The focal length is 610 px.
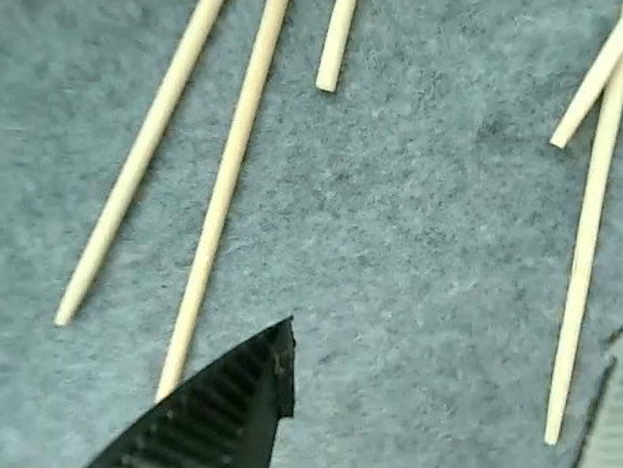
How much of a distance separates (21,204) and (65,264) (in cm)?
2.3

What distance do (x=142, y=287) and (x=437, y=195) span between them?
0.101 m

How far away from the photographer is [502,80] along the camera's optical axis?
6.93 inches

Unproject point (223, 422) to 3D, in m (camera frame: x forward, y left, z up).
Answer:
(0.099, 0.014, -0.030)

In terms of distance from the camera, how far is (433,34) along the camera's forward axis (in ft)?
0.569

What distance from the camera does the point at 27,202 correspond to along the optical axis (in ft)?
0.651

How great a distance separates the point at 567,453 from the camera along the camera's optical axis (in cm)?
21.0

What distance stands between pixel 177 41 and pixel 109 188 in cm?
5.0

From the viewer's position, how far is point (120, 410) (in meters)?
0.221

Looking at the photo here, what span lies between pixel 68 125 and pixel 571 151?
0.496 feet

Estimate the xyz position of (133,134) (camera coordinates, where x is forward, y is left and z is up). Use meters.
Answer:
(0.189, 0.054, 0.030)

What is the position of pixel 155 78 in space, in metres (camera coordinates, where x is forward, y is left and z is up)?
(0.182, 0.046, 0.046)

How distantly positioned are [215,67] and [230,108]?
1.2cm

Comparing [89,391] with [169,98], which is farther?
[89,391]

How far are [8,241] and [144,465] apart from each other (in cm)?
14.0

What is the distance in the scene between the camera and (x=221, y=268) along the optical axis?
0.658ft

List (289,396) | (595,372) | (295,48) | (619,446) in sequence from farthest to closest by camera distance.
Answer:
(595,372), (295,48), (289,396), (619,446)

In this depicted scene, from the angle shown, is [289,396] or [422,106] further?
[422,106]

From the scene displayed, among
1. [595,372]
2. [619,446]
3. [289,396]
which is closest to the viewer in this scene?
[619,446]

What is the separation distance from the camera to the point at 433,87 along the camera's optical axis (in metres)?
0.178

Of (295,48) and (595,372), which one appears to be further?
(595,372)

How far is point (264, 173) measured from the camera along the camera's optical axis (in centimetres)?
19.0

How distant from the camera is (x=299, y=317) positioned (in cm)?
20.4
